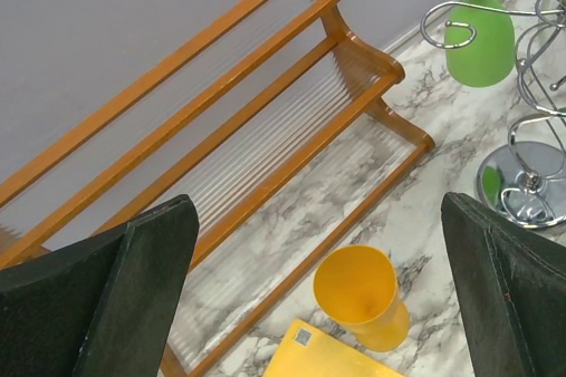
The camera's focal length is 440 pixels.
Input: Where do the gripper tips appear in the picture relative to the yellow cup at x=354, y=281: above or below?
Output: Above
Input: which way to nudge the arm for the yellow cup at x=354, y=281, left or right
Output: Right
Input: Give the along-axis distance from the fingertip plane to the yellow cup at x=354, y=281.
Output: Roughly 122 mm
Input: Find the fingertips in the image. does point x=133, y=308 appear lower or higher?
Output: Lower
